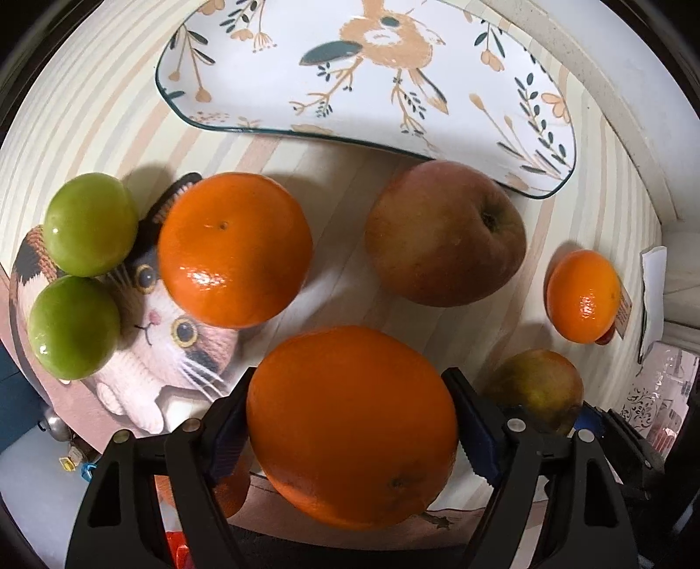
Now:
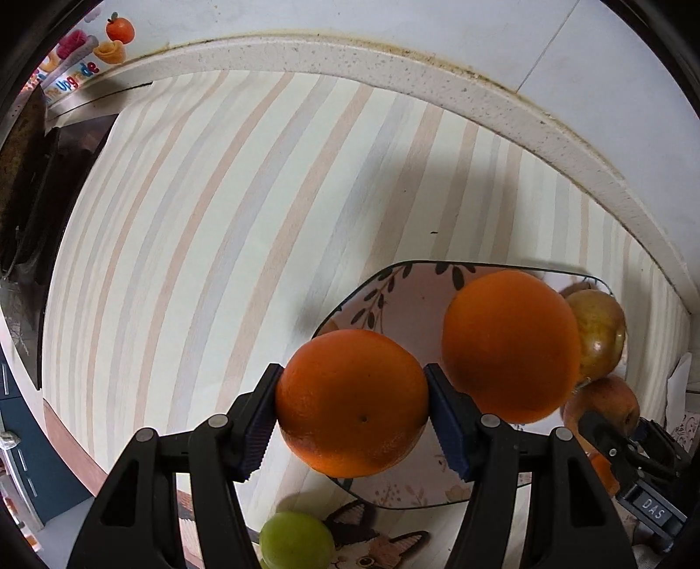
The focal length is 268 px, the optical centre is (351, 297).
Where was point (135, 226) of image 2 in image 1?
out of view
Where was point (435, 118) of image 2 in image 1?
out of view
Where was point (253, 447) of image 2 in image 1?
on the gripper
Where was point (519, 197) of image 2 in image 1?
out of view
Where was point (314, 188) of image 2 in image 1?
out of view
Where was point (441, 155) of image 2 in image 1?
out of view
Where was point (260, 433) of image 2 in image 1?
on the gripper
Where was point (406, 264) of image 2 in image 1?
out of view
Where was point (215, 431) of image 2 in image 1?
on the gripper
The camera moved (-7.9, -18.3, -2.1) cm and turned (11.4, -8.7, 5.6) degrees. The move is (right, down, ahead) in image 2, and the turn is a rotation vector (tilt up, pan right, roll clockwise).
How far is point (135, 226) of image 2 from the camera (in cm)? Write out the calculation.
Match in image 1: out of view, so can't triangulate
Estimated depth ≈ 17.6 cm
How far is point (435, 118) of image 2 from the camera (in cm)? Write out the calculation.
Match in image 1: out of view, so can't triangulate
Estimated depth ≈ 18.5 cm
